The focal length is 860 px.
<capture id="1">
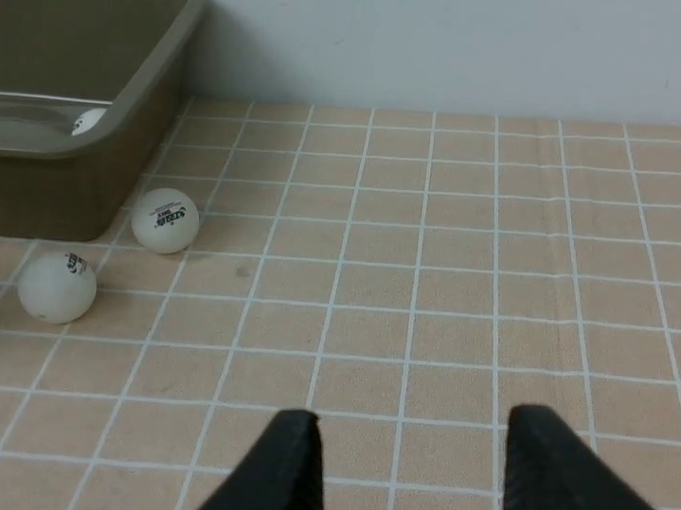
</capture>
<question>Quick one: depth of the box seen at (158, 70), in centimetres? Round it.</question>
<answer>Approximately 54 centimetres</answer>
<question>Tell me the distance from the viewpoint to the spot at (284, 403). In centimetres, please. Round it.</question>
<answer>Approximately 44 centimetres</answer>
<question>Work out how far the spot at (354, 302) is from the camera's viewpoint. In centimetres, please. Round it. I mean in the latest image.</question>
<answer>Approximately 50 centimetres</answer>
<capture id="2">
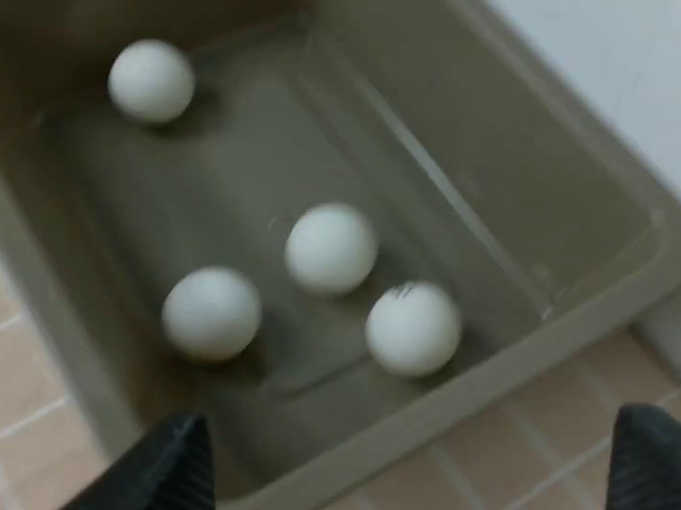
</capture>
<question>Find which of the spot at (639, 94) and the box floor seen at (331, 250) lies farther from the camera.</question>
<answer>The box floor seen at (331, 250)</answer>
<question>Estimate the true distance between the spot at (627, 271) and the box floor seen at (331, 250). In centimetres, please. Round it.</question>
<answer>Approximately 13 centimetres</answer>
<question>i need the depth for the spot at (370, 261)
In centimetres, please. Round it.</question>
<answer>Approximately 39 centimetres</answer>
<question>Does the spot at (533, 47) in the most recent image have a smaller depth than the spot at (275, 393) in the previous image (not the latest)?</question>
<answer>Yes</answer>
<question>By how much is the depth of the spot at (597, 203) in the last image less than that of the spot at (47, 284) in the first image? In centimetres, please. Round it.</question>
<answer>14 centimetres</answer>
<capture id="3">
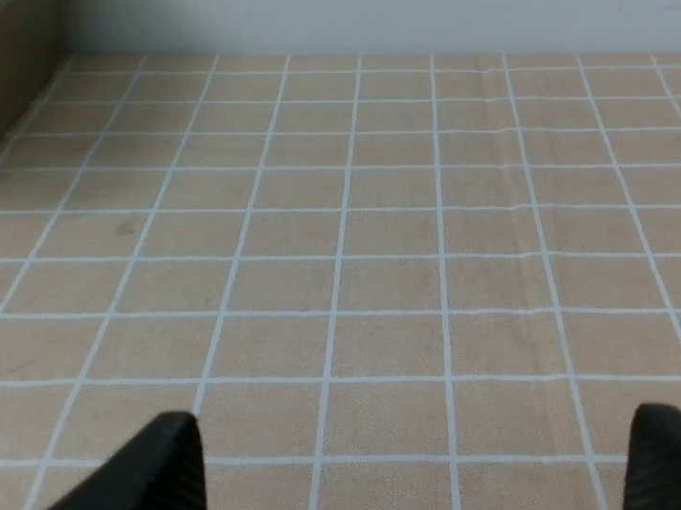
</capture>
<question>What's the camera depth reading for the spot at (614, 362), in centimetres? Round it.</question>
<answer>Approximately 33 centimetres</answer>
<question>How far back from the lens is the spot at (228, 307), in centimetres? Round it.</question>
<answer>Approximately 37 centimetres</answer>
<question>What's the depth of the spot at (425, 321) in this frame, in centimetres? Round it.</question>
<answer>Approximately 36 centimetres</answer>
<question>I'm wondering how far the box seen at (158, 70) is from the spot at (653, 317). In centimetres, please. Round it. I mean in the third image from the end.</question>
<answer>Approximately 33 centimetres</answer>
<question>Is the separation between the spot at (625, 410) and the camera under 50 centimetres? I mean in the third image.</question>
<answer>Yes</answer>
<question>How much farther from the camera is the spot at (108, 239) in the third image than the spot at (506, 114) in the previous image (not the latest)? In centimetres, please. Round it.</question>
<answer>6 centimetres</answer>
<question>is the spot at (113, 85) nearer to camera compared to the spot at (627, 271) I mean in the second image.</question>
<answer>No</answer>
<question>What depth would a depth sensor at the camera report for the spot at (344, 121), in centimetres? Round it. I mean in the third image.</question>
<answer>Approximately 50 centimetres</answer>
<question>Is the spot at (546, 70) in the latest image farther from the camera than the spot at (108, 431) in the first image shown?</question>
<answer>Yes</answer>
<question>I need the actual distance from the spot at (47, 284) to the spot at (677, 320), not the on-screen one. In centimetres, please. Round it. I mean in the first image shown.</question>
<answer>Approximately 35 centimetres</answer>
